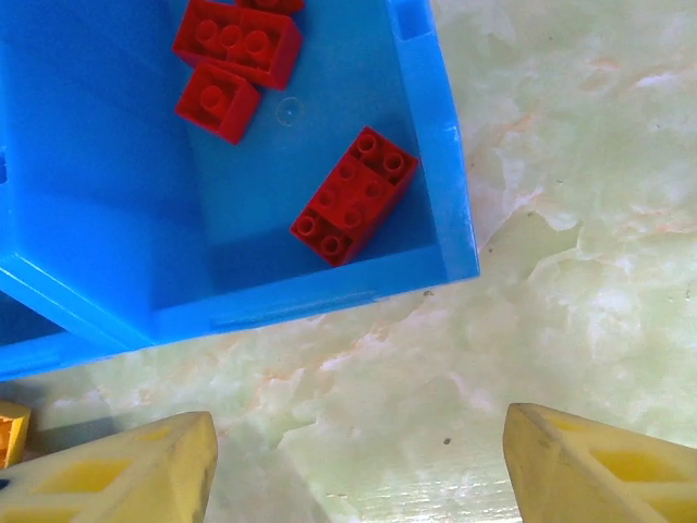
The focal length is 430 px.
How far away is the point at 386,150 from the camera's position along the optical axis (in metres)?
0.20

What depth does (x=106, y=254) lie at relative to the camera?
0.17 m

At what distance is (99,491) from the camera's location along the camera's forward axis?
61 millimetres

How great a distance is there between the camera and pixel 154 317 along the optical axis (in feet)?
0.61

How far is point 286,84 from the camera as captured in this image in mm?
235

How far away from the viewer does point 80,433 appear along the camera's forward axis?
0.26 metres

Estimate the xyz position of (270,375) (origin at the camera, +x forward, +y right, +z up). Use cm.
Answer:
(23.0, -4.4, -6.1)

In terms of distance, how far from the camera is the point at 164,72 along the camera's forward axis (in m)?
0.24

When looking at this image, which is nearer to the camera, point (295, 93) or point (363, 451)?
point (363, 451)

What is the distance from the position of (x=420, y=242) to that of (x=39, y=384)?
0.837 feet

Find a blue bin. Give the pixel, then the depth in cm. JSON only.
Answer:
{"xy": [436, 131], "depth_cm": 10.6}

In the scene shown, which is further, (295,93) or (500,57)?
(295,93)

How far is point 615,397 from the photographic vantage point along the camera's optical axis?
0.619 ft

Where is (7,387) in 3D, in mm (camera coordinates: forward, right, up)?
(273, -224, -81)

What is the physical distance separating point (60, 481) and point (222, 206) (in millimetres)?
189

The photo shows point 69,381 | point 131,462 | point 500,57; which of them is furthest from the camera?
point 69,381

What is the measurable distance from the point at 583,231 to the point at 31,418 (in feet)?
1.11

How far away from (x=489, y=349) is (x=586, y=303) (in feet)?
0.16
